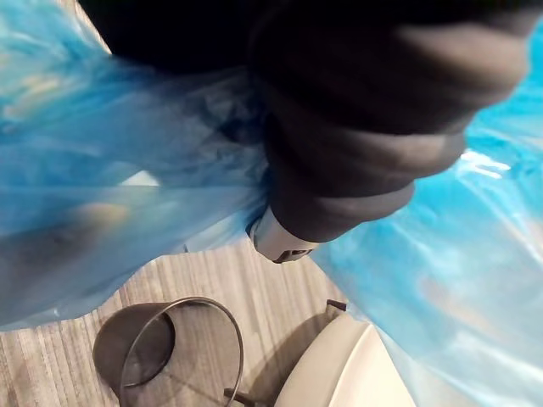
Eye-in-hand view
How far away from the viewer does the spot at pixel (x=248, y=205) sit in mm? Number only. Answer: 112
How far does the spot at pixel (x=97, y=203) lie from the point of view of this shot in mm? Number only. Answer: 111
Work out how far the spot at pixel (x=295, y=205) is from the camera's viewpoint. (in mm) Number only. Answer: 85
